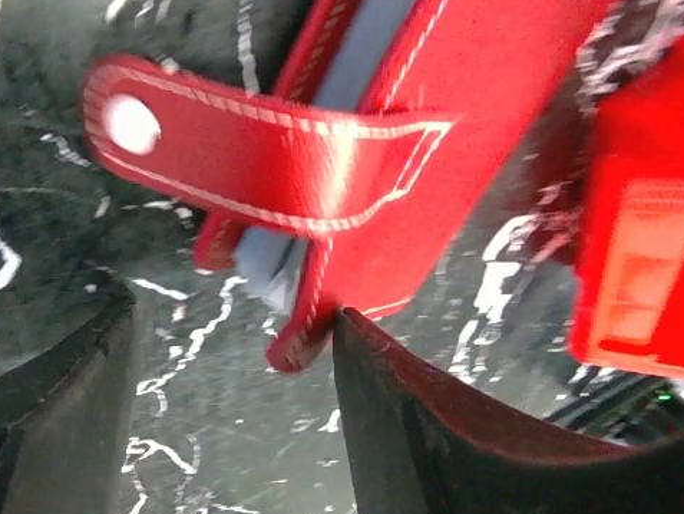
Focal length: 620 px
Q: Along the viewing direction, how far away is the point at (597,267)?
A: Close to 22.1 centimeters.
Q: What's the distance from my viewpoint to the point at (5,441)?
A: Approximately 6.5 centimeters.
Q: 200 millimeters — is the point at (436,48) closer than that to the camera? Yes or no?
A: yes
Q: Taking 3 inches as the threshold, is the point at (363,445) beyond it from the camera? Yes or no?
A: yes
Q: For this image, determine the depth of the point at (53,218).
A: It's roughly 11.6 centimeters from the lens.
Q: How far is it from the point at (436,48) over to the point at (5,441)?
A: I'd say 8.9 centimeters.
